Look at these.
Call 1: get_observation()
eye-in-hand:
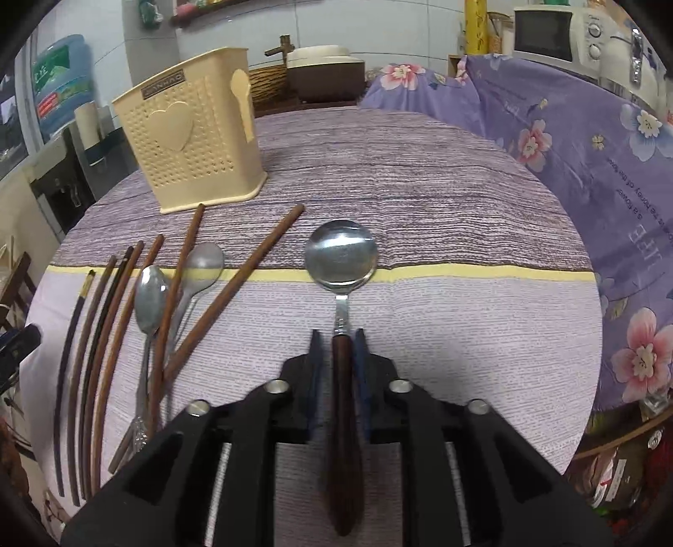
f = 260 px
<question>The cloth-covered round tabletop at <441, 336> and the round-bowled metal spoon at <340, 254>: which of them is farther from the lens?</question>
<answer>the round-bowled metal spoon</answer>
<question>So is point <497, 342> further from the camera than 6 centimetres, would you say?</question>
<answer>yes</answer>
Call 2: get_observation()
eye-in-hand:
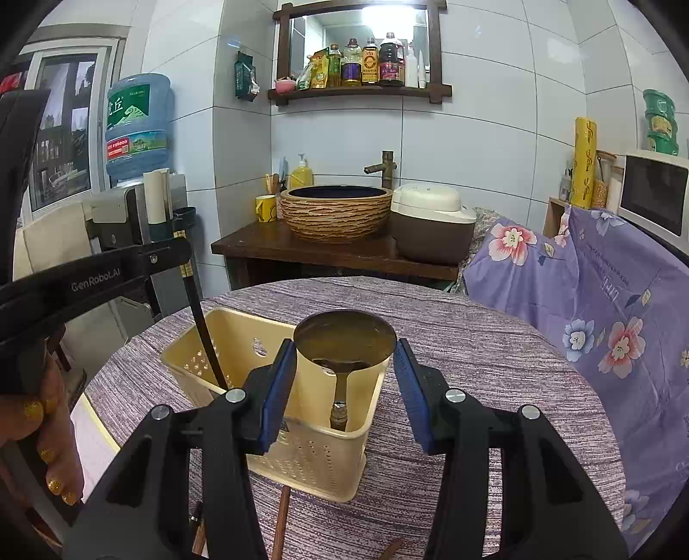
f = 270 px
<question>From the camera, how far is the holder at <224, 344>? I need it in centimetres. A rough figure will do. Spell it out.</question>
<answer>twenty centimetres</answer>
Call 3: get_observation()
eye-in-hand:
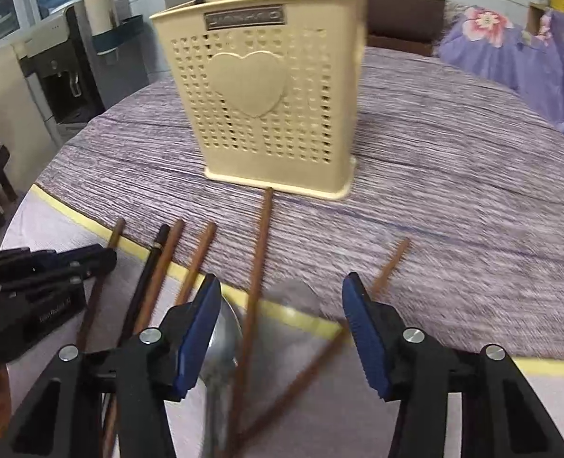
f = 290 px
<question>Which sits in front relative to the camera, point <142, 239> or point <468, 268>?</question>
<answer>point <468, 268></answer>
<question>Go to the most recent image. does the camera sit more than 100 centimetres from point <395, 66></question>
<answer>no</answer>
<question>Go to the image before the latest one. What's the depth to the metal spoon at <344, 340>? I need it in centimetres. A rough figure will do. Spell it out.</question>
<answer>twelve centimetres</answer>
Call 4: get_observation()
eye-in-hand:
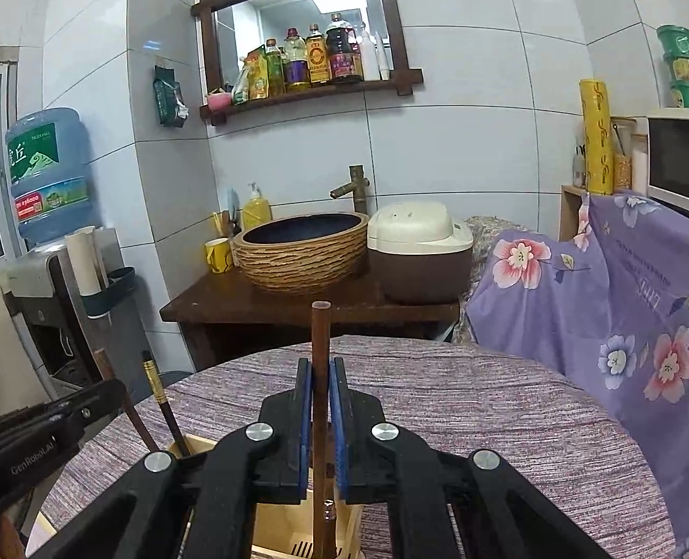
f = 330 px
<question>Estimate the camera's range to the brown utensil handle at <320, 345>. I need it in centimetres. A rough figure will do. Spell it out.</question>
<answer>twelve centimetres</answer>
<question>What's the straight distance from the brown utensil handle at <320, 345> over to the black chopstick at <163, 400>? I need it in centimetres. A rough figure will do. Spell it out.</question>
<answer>fifteen centimetres</answer>
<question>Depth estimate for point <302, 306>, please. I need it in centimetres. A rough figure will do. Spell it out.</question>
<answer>seventy-seven centimetres</answer>
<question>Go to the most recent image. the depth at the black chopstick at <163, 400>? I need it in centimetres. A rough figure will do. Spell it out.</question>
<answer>twenty centimetres</answer>
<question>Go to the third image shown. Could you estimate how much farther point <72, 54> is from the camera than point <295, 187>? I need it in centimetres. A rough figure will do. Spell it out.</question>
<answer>thirty-four centimetres</answer>
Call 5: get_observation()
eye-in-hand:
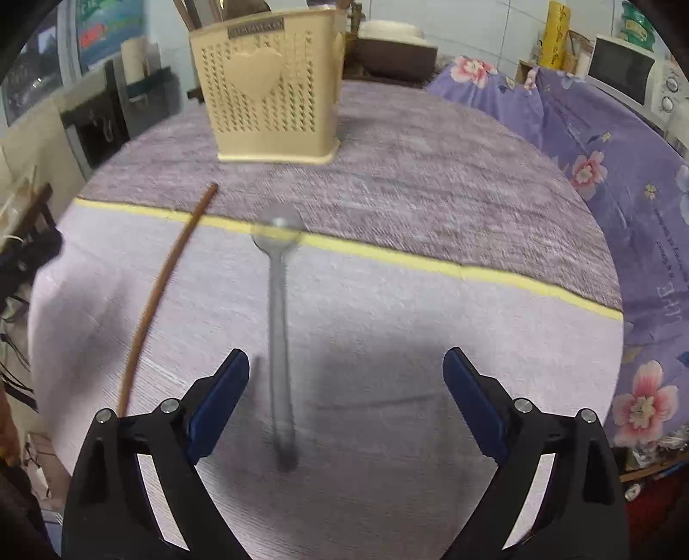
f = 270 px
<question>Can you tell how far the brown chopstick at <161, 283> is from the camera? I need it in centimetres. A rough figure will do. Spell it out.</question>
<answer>fifteen centimetres</answer>
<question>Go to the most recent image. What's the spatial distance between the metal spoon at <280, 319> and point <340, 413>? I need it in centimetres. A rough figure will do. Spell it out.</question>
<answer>six centimetres</answer>
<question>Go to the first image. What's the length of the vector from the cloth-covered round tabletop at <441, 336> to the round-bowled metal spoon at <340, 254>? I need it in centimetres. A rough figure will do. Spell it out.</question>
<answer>eight centimetres</answer>
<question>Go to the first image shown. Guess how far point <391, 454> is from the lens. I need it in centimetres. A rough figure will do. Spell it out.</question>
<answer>nine centimetres</answer>
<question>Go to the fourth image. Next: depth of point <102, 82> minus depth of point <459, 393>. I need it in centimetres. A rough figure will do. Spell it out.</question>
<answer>twenty-two centimetres</answer>
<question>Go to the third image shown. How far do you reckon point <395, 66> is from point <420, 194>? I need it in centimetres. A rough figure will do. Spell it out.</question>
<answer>thirty-one centimetres</answer>
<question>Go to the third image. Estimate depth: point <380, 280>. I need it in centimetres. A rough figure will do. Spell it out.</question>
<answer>eighteen centimetres</answer>
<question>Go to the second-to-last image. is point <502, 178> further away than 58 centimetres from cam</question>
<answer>yes</answer>
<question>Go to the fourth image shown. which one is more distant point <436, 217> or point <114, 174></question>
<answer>point <114, 174></answer>
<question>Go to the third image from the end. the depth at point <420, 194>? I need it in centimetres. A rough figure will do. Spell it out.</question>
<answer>twenty-two centimetres</answer>
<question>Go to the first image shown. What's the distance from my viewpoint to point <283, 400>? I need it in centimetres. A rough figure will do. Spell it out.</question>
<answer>seven centimetres</answer>
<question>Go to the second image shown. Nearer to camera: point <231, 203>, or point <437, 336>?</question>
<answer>point <437, 336></answer>
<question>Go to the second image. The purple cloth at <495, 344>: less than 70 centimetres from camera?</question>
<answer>yes</answer>
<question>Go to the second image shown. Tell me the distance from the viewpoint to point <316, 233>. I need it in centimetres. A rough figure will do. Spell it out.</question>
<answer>seventy-seven centimetres</answer>
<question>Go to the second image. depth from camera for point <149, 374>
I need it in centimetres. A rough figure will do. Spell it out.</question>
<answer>thirty centimetres</answer>
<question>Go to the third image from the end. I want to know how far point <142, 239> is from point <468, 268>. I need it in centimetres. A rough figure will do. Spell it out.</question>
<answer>twenty-five centimetres</answer>
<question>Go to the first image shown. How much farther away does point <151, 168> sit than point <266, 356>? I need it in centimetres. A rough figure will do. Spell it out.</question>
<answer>eight centimetres</answer>
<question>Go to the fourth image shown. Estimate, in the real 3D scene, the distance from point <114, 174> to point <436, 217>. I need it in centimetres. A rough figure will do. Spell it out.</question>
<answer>eighty-eight centimetres</answer>
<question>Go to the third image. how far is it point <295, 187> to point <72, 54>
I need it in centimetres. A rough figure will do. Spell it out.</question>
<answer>eighty-seven centimetres</answer>
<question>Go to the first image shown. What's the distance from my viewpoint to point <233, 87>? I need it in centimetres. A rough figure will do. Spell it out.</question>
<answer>seventeen centimetres</answer>
